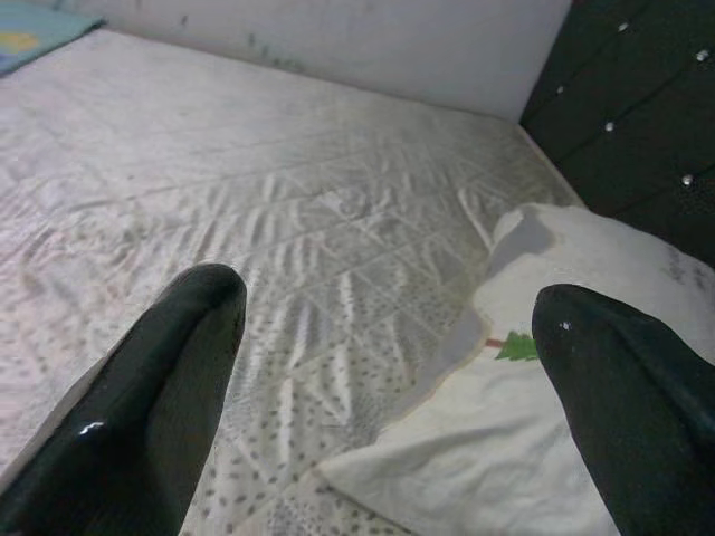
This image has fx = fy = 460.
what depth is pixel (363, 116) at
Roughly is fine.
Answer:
1101 mm
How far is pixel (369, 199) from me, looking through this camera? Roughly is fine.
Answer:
806 mm
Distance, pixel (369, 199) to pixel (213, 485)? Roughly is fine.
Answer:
542 mm
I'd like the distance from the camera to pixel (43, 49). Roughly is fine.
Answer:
942 mm
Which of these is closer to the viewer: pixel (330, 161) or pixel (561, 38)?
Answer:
Pixel (330, 161)
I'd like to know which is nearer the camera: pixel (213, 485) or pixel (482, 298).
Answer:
Pixel (213, 485)
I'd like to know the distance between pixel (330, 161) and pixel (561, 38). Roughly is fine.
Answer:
759 mm
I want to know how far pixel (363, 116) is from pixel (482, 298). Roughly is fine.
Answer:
745 mm
